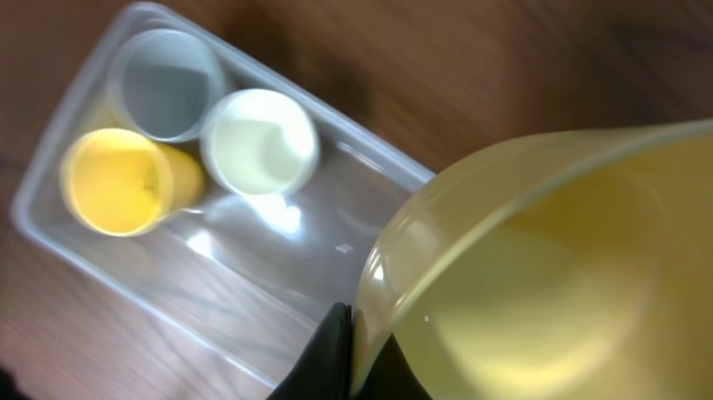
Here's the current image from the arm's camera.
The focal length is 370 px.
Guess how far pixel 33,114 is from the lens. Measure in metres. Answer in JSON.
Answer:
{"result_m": 0.346}
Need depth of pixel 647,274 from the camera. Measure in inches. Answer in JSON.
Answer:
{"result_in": 5.0}
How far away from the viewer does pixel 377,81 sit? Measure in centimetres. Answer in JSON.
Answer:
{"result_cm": 33.9}
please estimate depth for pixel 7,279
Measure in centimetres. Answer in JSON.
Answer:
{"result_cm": 35.9}
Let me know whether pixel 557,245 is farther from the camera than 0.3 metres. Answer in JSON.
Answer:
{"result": false}
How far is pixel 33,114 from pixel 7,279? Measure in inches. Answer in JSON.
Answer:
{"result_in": 6.5}
